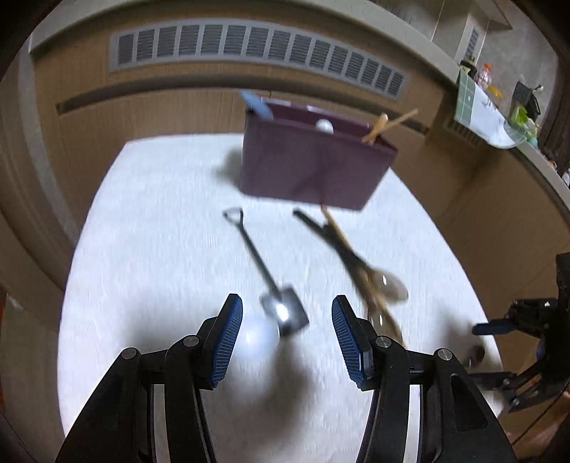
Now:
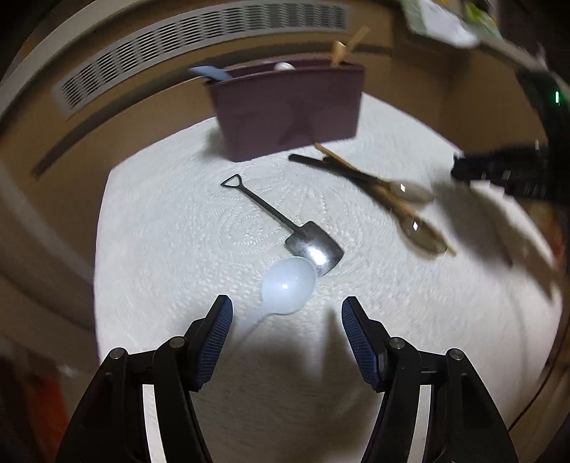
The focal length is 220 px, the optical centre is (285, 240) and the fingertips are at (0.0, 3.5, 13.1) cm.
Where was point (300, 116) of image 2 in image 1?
[320, 177]
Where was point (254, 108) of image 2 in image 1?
[282, 155]
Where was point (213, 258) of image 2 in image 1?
[193, 285]
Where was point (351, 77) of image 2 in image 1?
[381, 159]
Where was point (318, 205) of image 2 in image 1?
[302, 271]
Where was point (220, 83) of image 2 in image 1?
[260, 121]
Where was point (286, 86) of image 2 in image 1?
[318, 145]
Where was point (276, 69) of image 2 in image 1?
[317, 126]
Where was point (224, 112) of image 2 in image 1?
[252, 144]
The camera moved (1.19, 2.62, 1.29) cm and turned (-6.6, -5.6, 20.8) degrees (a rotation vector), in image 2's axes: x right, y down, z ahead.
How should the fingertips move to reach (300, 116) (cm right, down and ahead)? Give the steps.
Same point in image 1: (320, 177)
Lens distortion: too large to triangulate
Estimated depth ≈ 21.9 cm
Right of the camera ≈ 1.7 cm
Down from the camera ≈ -14.1 cm
From the fingertips = (right, down, depth) - fingertips = (1.7, -14.1, 21.9) - (0.0, 3.5, 13.1) = (1.7, -17.6, 8.8) cm
Between the fingers? no
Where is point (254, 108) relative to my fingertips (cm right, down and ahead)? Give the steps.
Same point in image 1: (282, 155)
Lens distortion: too large to triangulate
Estimated depth ≈ 19.6 cm
Right of the camera ≈ -3.2 cm
Down from the camera ≈ -13.7 cm
From the fingertips = (right, down, depth) - fingertips = (-3.2, -13.7, 19.6) - (0.0, 3.5, 13.1) = (-3.2, -17.2, 6.5) cm
Between the fingers? no
